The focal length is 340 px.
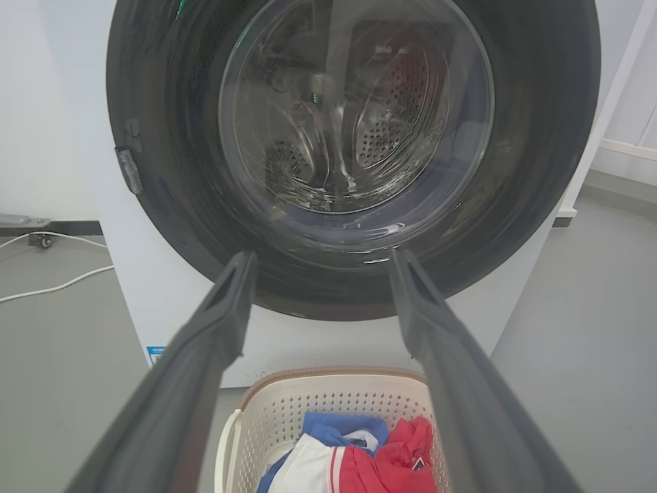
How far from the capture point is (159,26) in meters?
0.280

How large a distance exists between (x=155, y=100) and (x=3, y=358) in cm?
70.8

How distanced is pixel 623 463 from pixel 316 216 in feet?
2.185

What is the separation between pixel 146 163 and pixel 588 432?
81.5 centimetres

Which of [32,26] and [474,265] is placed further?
[32,26]

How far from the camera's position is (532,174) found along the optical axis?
14.51 inches

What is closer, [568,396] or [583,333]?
[568,396]

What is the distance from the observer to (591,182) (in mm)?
1534

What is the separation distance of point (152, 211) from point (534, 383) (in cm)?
75.4

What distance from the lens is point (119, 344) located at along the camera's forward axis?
0.712 metres

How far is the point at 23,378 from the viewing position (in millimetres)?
636

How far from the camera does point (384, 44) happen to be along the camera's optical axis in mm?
352

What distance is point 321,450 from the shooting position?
0.445 metres

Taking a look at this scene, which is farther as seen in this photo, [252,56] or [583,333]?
[583,333]

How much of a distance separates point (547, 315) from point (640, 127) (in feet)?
4.339

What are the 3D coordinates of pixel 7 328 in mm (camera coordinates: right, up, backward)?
(-707, -181, -735)

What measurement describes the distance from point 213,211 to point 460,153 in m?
0.302

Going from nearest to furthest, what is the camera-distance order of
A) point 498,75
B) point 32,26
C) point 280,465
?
point 498,75 < point 280,465 < point 32,26

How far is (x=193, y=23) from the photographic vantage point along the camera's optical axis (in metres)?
0.292

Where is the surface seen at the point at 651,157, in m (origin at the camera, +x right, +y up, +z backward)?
(1.522, 0.417, -1.481)

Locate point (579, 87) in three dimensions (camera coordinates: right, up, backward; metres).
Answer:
(0.247, 0.157, -0.313)

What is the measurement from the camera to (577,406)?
63.2 centimetres

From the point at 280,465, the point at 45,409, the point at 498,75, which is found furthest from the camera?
the point at 45,409
